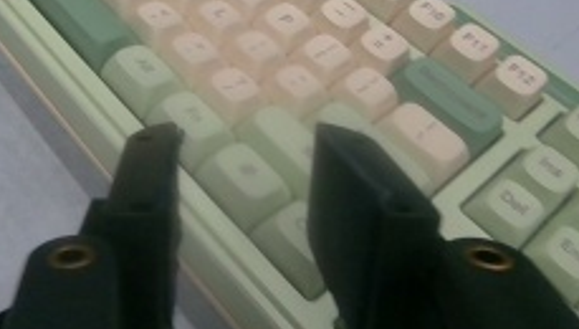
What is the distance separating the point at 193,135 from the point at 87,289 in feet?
0.30

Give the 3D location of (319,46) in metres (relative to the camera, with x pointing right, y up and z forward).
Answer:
(0.009, 0.040, 0.188)

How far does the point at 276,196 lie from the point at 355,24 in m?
0.08

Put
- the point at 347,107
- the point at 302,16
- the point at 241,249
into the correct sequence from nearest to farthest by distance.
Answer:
the point at 241,249 < the point at 347,107 < the point at 302,16

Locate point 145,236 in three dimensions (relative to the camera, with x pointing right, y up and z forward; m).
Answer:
(-0.020, -0.010, 0.075)

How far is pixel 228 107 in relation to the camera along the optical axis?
162mm

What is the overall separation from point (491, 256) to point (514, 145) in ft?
0.40

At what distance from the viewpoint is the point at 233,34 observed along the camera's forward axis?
0.601ft

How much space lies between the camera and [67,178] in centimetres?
16.3

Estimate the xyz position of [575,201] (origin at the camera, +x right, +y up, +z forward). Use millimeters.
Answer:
(82, -11, 175)

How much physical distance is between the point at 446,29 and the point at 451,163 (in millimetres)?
59

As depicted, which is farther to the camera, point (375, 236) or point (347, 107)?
point (347, 107)

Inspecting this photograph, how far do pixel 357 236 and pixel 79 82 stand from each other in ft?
0.36

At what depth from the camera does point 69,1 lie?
0.563ft

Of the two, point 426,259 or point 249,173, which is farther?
point 249,173

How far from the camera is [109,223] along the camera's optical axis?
7.4cm

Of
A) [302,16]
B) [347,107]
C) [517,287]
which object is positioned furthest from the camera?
[302,16]

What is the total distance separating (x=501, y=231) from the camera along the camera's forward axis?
0.17 meters

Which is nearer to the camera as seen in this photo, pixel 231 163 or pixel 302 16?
pixel 231 163

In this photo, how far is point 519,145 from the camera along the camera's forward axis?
0.625ft

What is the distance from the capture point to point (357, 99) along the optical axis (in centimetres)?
17.9

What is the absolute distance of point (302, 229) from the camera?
0.470 ft

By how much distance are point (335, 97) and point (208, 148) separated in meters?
0.05
